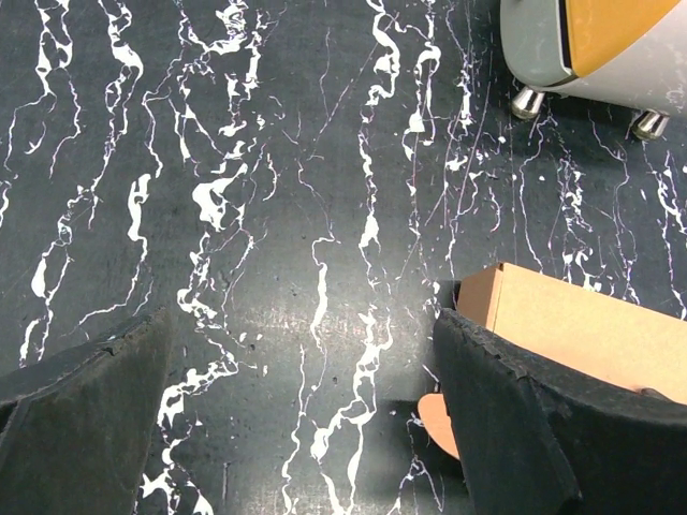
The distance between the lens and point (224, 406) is 31.4 centimetres.
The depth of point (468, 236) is 39.1 centimetres.
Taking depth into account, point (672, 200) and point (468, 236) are 21.3 centimetres apart.
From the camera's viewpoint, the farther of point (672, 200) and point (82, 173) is point (672, 200).
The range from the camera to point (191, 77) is 37.0 centimetres.
